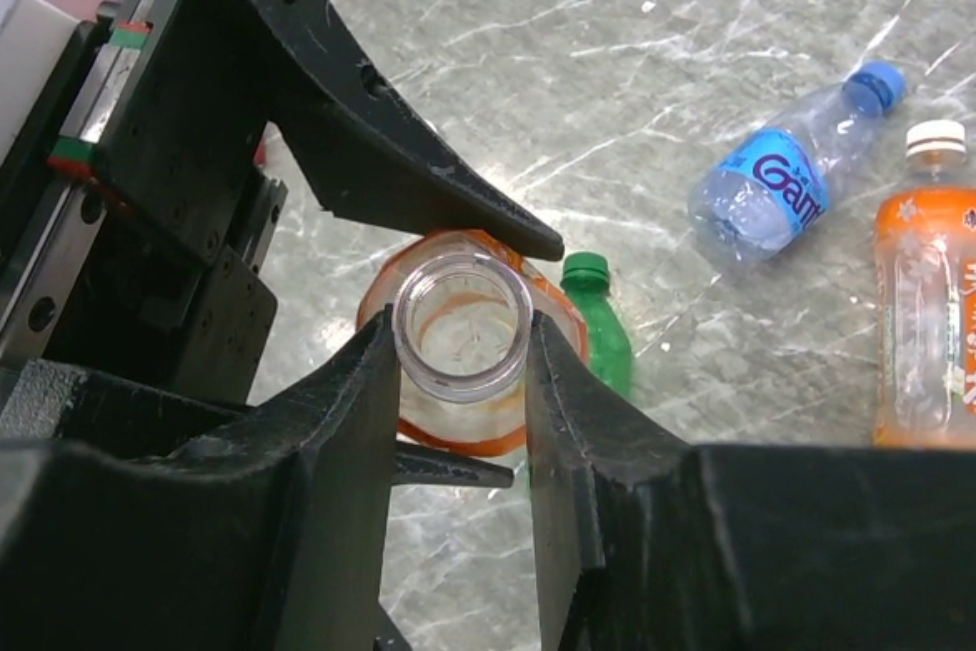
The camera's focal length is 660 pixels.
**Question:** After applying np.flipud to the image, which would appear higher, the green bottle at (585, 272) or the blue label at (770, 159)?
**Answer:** The green bottle.

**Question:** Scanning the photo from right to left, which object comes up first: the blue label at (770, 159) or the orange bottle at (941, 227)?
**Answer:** The orange bottle.

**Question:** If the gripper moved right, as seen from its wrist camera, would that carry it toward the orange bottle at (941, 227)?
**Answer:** Yes.

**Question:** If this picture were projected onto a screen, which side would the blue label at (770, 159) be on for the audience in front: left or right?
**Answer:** Right.

